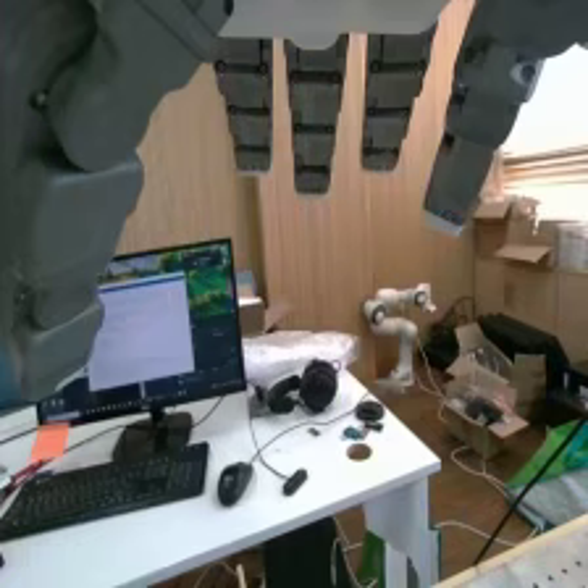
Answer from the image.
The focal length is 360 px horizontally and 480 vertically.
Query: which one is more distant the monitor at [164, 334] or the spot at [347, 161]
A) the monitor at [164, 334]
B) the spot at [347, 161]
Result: B)
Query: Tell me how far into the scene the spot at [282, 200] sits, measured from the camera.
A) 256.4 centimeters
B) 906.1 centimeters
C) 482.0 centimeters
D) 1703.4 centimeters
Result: A)
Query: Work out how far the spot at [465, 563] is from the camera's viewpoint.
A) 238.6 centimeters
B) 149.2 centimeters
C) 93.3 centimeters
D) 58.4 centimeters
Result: B)
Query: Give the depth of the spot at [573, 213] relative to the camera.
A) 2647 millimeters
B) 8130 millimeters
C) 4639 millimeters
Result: A)
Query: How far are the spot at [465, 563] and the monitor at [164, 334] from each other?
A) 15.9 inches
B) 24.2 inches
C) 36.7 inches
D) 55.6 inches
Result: D)
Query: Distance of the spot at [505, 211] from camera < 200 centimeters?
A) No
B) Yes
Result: A)
